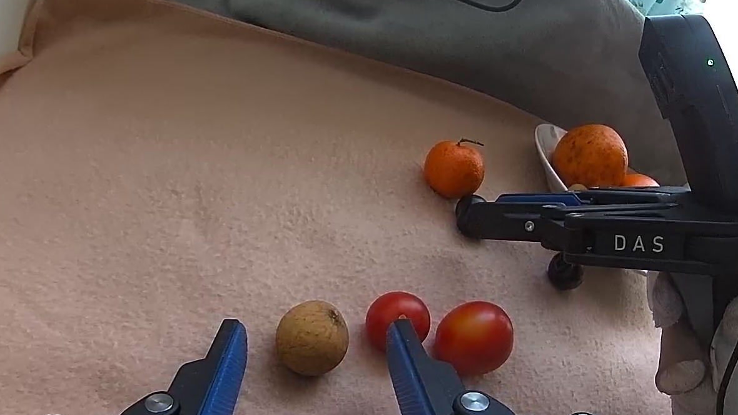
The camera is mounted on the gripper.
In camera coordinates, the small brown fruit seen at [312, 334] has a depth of 4.7 inches.
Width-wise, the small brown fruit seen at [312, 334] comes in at 1.0 inches.
